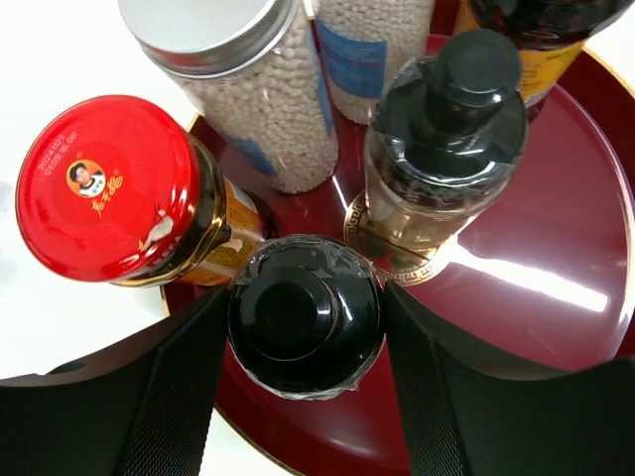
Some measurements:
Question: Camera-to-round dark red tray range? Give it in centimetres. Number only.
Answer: 22.9

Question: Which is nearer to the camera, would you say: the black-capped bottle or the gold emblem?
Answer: black-capped bottle

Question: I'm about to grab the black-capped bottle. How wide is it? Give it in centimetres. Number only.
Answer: 5.0

